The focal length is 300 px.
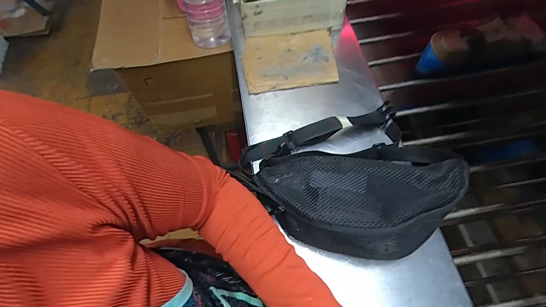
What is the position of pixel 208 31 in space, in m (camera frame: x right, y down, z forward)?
(-0.150, -0.281, 0.688)

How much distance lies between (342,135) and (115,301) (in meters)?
0.400

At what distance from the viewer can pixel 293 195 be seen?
14.10 inches

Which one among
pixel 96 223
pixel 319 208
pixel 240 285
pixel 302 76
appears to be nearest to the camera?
pixel 96 223

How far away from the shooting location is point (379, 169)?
1.225 ft

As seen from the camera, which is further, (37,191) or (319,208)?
(319,208)

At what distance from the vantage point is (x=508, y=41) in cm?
54.8

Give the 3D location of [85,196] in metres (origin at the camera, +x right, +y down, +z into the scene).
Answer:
(-0.099, 0.022, 0.157)

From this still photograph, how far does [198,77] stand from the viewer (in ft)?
2.454

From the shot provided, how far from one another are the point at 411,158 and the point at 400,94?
22.3cm

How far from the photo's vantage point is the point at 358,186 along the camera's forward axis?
35.6 centimetres

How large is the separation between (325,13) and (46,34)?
1.834 metres

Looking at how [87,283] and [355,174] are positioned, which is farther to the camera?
[355,174]

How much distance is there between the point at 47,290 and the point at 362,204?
0.288 meters

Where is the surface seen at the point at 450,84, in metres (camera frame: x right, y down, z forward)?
(0.354, -0.138, 0.595)

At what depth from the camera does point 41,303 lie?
13.8 cm

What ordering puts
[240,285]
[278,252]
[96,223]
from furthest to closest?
1. [240,285]
2. [278,252]
3. [96,223]

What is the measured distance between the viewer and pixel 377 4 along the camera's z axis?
71.4 centimetres

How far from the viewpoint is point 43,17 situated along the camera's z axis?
1728 mm

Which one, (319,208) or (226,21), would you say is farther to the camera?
(226,21)

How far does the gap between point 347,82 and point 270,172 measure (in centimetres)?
24.2

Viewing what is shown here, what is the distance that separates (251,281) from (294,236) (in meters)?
0.093

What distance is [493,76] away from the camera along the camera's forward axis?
23.19 inches
